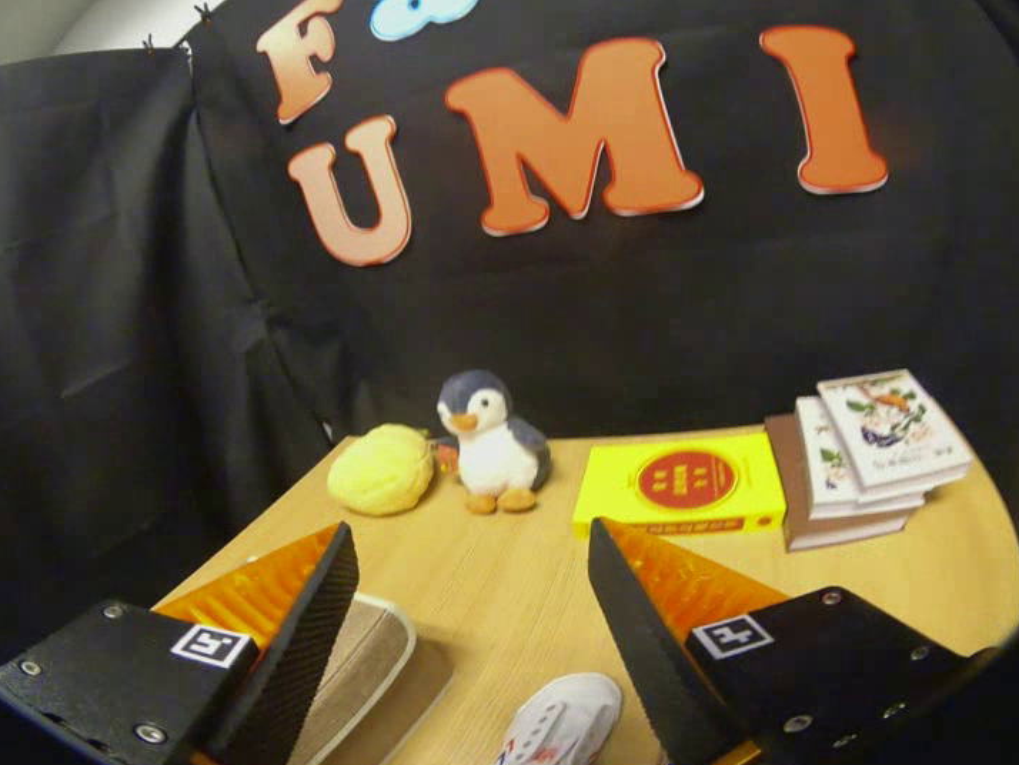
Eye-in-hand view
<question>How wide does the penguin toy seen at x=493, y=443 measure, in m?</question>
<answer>0.114 meters</answer>
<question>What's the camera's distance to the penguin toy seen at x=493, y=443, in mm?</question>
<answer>626 millimeters</answer>
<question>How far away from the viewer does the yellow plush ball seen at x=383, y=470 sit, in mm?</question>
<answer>643 millimeters</answer>
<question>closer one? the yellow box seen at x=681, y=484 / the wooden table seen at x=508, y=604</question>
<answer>The wooden table</answer>
